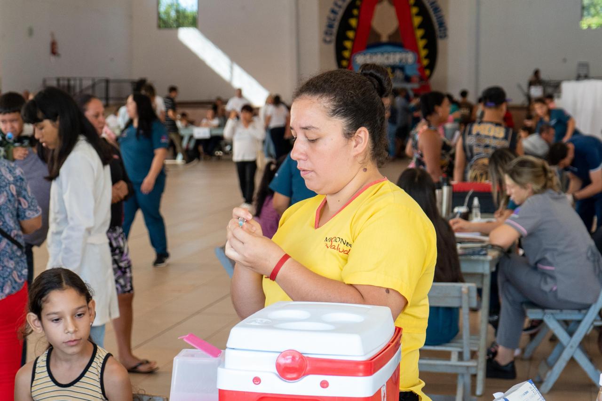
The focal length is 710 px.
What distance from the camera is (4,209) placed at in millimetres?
2514

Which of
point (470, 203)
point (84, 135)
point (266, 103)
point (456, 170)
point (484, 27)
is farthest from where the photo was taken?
point (484, 27)

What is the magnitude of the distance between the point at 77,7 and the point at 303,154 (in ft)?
65.4

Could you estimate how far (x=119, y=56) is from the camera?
21.6m

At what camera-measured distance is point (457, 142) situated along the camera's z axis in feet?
21.2

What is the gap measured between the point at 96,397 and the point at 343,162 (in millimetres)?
1086

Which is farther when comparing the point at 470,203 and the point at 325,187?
the point at 470,203

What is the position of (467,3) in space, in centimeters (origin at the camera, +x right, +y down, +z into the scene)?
(461, -545, 1973)

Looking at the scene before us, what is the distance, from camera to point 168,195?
11602mm

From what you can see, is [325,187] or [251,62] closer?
[325,187]

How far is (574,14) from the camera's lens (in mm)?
19062

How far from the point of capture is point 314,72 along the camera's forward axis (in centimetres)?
176

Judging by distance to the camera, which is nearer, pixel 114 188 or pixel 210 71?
pixel 114 188

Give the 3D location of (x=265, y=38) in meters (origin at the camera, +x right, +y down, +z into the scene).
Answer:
(-1.06, -4.78, 21.03)

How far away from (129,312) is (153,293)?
77.6 inches

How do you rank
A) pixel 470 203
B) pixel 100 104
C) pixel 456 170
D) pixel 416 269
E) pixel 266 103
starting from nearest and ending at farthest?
pixel 416 269 < pixel 100 104 < pixel 470 203 < pixel 456 170 < pixel 266 103

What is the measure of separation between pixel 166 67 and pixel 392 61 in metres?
6.98

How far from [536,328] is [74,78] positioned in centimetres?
1721

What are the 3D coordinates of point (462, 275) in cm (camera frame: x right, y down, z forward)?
(81, 37, 356)

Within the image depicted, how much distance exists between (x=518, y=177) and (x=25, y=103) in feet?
8.53

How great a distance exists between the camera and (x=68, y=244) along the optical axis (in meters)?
2.98

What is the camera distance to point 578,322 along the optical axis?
3.86 meters

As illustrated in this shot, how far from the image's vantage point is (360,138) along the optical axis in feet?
5.06
